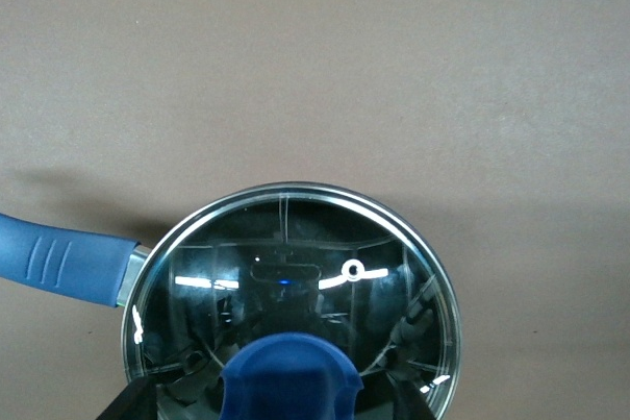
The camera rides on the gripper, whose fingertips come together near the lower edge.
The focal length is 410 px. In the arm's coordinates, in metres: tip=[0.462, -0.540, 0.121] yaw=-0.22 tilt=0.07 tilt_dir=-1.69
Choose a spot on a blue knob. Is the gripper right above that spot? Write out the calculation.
Blue knob: pixel (290, 404)
Where the gripper would land: (275, 403)
Error right in the image ≈ 0.006 m
Error up in the image ≈ 0.002 m
Image right, in the arm's axes = (cos(yaw), sin(yaw)) = (cos(-0.22), sin(-0.22)) = (0.976, -0.218)
Image up, in the arm's axes = (-sin(yaw), cos(yaw)) = (0.218, 0.976)
Move = error right × image right + error up × image up = 0.006 × (0.976, -0.218) + 0.002 × (0.218, 0.976) = (0.006, 0.001) m
Target = tip + move = (0.462, -0.540) + (0.006, 0.001) = (0.468, -0.539) m
Length of the move = √(0.006² + 0.001²) = 0.006 m
Lined up (within 0.02 m)? 0.006 < 0.02, so yes
